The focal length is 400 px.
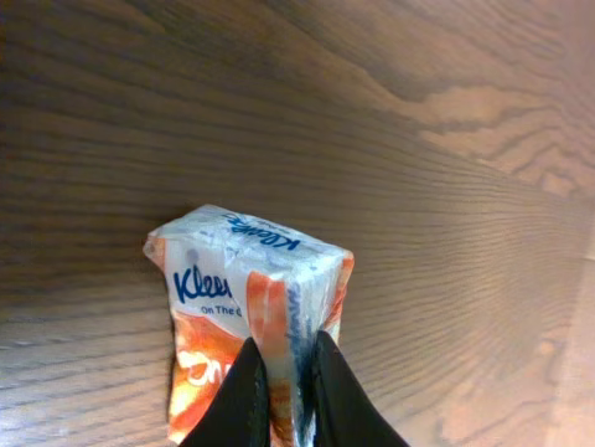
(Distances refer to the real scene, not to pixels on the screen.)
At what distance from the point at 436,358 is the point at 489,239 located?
9.5cm

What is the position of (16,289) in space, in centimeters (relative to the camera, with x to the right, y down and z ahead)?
(-6.6, 1.6, 9.1)

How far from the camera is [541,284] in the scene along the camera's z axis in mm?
420

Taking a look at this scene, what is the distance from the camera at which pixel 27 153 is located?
0.089 metres

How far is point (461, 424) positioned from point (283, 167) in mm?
289

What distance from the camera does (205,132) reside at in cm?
12.0

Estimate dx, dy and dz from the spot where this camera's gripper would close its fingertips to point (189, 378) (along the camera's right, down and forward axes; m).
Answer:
(-0.029, 0.014, 0.029)

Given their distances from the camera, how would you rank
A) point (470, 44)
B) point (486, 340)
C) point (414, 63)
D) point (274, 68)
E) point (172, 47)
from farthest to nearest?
point (486, 340), point (470, 44), point (414, 63), point (274, 68), point (172, 47)

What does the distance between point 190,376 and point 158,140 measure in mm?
72

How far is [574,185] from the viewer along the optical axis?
0.449 metres

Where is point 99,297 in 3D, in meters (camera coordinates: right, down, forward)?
(-0.053, 0.020, 0.106)

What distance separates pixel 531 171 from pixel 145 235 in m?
0.331

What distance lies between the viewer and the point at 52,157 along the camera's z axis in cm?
9.2

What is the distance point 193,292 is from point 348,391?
0.170 feet

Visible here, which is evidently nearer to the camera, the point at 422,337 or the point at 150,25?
the point at 150,25

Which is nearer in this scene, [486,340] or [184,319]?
[184,319]

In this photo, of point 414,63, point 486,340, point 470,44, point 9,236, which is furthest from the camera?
point 486,340

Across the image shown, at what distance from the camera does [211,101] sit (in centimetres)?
12.0

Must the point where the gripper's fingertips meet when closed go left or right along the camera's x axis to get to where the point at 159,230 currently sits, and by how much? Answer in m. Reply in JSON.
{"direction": "left", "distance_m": 0.033}

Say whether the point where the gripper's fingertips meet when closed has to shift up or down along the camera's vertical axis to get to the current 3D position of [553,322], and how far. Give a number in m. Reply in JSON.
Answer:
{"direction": "down", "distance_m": 0.082}

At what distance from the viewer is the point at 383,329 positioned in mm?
214

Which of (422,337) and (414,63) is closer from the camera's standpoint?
(414,63)

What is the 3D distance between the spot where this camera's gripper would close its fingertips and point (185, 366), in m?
0.043

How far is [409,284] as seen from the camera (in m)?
0.226

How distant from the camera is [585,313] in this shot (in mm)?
560

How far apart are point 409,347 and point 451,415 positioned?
0.111 meters

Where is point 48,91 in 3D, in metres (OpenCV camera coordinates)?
(-0.057, -0.031, 0.090)
